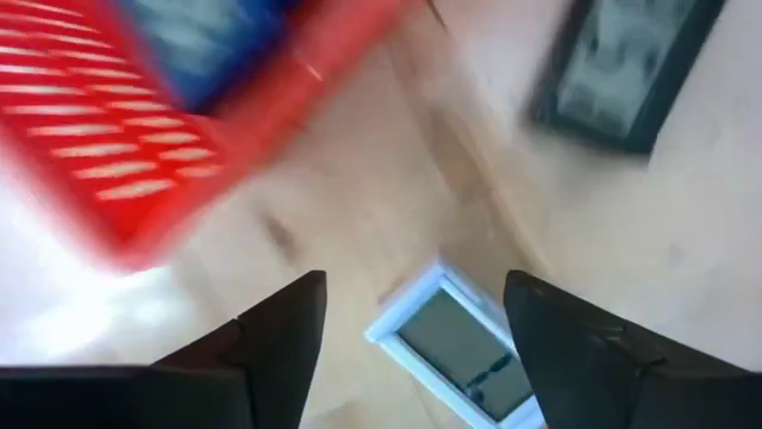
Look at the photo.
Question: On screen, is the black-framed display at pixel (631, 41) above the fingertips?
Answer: yes

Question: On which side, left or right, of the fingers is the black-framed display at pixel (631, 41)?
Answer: right

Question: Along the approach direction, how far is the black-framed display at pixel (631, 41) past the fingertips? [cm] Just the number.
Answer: 1.4

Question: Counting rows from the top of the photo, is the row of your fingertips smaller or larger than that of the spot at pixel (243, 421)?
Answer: smaller

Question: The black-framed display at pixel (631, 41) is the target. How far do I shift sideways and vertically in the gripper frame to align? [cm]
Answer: 5.5 right; 6.5 up

